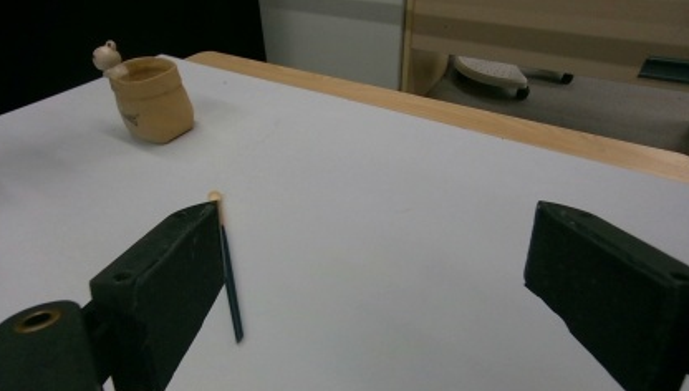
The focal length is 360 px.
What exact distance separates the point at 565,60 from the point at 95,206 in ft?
4.585

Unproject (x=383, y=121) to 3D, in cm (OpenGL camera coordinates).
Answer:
(4.7, 8.9, -43.7)

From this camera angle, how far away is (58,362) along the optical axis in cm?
4.9

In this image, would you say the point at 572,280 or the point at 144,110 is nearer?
the point at 572,280

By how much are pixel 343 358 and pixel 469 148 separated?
263 millimetres

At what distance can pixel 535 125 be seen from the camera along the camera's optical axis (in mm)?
456

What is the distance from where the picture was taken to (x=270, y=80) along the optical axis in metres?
0.596

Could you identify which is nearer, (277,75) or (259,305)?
(259,305)

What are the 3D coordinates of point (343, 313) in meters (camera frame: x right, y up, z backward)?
(-0.001, -0.079, -0.240)

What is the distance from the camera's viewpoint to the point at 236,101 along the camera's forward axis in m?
0.495

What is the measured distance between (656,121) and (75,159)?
6.724 feet

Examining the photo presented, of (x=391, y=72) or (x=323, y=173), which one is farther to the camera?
(x=391, y=72)

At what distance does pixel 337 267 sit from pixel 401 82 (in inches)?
56.10

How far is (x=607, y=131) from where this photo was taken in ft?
4.985

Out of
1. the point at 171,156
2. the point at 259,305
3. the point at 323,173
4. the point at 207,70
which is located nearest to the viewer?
the point at 259,305

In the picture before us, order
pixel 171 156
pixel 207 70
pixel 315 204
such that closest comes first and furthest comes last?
pixel 315 204 → pixel 171 156 → pixel 207 70

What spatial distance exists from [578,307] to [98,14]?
3.860 ft

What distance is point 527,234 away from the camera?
0.948 ft

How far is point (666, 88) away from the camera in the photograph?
43.87 inches

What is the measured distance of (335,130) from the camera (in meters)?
0.425

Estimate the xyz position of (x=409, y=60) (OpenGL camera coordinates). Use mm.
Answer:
(272, 562, -1495)

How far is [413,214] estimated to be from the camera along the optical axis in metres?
0.311

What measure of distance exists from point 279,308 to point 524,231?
20.2 centimetres
